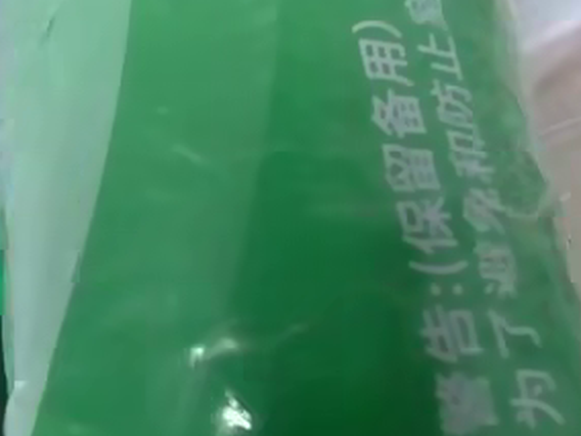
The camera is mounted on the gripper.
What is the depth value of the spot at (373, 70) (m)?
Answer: 0.060
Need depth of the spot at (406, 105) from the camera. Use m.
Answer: 0.060
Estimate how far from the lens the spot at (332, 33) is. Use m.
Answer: 0.060
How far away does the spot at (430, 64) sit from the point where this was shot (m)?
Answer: 0.062
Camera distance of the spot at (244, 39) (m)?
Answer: 0.059
